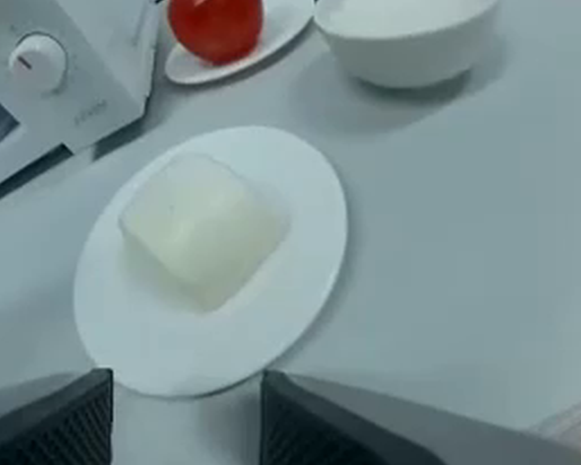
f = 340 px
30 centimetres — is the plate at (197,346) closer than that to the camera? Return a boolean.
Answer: true
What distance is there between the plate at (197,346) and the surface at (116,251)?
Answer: 8.3 centimetres
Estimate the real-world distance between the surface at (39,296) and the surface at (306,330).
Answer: 18.4 centimetres
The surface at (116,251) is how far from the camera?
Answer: 18.2 centimetres
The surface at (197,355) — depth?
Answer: 14.0 centimetres
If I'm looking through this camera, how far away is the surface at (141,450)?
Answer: 12.4 centimetres
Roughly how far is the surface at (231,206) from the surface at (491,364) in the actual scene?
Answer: 11.1 centimetres
